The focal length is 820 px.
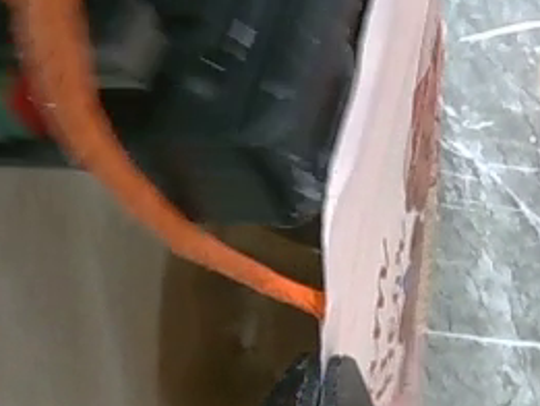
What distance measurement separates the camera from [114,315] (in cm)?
30.5

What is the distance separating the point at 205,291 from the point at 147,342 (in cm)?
3.8

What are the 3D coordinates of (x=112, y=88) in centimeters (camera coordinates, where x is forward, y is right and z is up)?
(10.4, -1.9, 1.4)

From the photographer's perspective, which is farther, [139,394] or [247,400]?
[247,400]

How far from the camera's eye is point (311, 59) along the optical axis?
0.335 feet

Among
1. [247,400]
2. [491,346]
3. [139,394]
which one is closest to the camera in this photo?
[139,394]

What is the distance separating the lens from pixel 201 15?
0.361 ft

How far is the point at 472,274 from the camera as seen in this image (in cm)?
46.9

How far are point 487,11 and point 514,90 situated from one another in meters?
0.051

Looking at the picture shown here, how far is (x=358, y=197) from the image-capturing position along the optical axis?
0.494 feet

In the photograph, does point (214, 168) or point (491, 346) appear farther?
point (491, 346)

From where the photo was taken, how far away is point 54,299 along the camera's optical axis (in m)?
0.279

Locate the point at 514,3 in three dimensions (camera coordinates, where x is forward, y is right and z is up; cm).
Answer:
(50.2, 15.1, 12.3)

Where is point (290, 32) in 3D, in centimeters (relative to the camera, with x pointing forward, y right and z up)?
(10.4, 0.3, 2.1)

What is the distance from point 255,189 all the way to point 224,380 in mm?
257

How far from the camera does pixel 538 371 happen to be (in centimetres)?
46.7

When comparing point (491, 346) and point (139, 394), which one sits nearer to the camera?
point (139, 394)

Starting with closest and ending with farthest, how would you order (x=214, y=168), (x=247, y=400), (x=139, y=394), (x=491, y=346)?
(x=214, y=168)
(x=139, y=394)
(x=247, y=400)
(x=491, y=346)

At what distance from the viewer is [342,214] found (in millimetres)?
141

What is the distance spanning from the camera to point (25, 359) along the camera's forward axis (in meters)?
0.264

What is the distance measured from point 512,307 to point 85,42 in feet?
1.358

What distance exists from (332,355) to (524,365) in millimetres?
363
